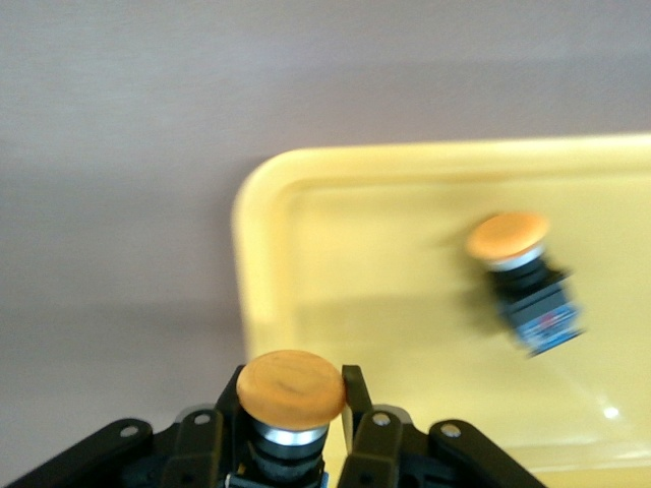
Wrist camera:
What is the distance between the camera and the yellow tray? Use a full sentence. The camera's distance to the yellow tray comes out to 9.4 inches.
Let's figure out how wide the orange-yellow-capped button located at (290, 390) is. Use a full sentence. The orange-yellow-capped button located at (290, 390) measures 1.4 inches across.
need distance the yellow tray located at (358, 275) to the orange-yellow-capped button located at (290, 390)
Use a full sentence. From the yellow tray located at (358, 275) to the orange-yellow-capped button located at (290, 390) it is 4.5 inches.
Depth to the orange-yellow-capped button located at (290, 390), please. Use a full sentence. Relative to the camera, the orange-yellow-capped button located at (290, 390) sits at a depth of 5.3 inches.
